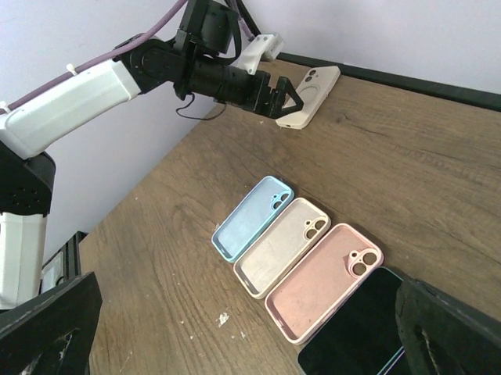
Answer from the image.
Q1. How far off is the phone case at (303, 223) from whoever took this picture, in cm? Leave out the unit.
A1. 44.3

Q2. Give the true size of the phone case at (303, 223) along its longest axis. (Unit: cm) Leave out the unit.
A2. 15.4

